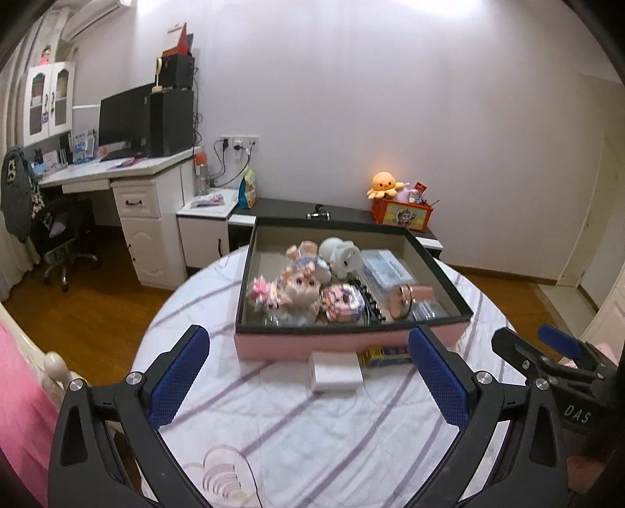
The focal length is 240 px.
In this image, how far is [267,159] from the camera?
135.4 centimetres

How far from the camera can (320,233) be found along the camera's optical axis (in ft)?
1.381

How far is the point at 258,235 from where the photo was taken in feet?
1.333

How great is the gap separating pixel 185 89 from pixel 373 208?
134.1 cm

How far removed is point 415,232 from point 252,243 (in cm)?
120.6

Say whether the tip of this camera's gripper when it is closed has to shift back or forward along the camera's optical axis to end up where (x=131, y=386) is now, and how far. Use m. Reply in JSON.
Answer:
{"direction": "back", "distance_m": 0.074}

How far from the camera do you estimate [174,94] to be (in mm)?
886

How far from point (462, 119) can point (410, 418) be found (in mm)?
1661

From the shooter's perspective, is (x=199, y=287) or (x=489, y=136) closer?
(x=199, y=287)

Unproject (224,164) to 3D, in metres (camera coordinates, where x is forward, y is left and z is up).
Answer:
(1.356, 0.515, 0.579)

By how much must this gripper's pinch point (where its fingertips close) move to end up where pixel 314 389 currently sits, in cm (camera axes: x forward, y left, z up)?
(7.9, -0.7, -9.4)

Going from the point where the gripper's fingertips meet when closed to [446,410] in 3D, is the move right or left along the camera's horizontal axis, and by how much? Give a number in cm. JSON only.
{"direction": "right", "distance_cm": 5.2}

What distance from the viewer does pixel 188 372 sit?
0.273 feet

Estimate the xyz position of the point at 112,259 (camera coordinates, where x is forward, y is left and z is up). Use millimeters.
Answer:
(1395, 1485, -13)

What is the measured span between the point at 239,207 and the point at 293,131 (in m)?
0.548

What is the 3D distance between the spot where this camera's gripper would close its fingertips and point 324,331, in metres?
0.097

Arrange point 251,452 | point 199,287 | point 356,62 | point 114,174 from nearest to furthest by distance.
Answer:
point 251,452
point 199,287
point 114,174
point 356,62

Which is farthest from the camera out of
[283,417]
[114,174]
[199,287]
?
[114,174]

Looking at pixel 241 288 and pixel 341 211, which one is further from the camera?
pixel 341 211

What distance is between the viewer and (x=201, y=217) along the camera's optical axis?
115.0 centimetres

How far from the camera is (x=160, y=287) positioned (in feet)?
4.101

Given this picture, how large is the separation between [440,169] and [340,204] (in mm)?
717

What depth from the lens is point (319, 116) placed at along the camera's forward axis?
3.945 feet

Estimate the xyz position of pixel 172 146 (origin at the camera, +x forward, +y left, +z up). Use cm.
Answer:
(104.7, 72.2, 59.5)

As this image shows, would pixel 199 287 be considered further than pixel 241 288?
Yes

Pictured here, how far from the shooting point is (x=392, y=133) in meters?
1.229

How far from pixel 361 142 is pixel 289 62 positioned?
643mm
